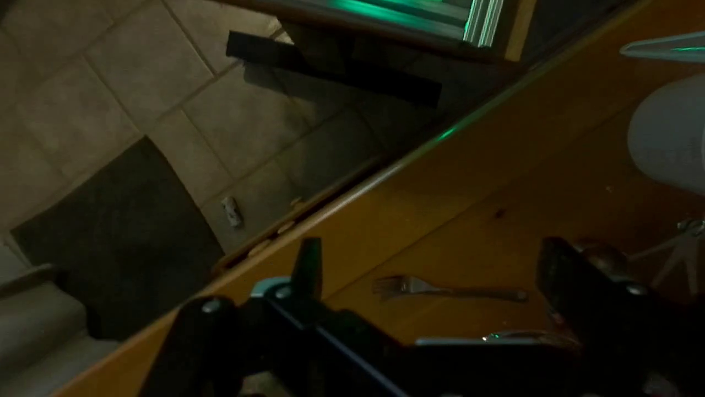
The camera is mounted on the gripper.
(1) Is the gap between the camera and the tiled floor @ (232, 121) smaller than 0.75 m?
Solution: No
(2) I wonder if the fork @ (420, 285) is further away from the camera than the dark mat @ (121, 236).
Solution: No
(3) What's the distance from my viewpoint to the spot at (113, 261)? A rough figure will do.
Solution: 1.4 m
(4) Estimate how far from the lens the spot at (64, 263) is. A rough figure will do.
Solution: 1.5 m
(5) Which has the larger depth value, the spot at (550, 90) or the spot at (382, 111)?
Solution: The spot at (382, 111)
